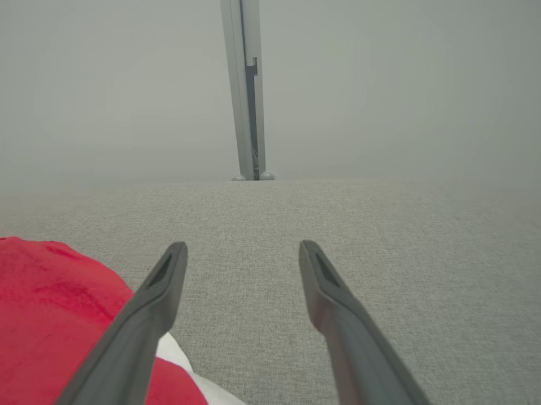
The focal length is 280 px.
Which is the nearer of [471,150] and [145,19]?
[145,19]

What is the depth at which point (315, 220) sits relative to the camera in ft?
1.034

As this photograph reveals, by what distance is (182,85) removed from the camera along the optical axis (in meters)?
0.623

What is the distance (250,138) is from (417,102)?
1.212ft

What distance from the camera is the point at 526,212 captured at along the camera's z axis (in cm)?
33.4

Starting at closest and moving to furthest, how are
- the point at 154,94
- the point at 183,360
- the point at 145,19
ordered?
1. the point at 183,360
2. the point at 145,19
3. the point at 154,94

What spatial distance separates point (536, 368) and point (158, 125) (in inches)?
28.36

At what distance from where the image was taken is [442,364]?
17.7 centimetres

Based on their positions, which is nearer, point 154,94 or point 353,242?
point 353,242

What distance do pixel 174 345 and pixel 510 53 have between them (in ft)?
2.539

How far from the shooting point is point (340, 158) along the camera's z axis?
0.717m

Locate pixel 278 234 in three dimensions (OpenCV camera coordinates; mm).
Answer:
(8, 34, 291)

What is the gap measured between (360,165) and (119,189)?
1.819 feet

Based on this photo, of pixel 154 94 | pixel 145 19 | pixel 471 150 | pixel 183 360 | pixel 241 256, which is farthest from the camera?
pixel 471 150

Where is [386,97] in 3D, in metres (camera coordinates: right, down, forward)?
(0.245, -0.223, 0.642)

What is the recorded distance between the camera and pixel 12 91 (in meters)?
0.617

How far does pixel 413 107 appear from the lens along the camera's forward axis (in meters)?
0.650

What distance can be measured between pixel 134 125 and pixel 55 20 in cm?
25.4

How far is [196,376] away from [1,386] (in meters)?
0.115

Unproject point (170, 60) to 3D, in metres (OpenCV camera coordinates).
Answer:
(-0.215, -0.305, 0.597)

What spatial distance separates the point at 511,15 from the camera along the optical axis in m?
0.558

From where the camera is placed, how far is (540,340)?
0.192 metres
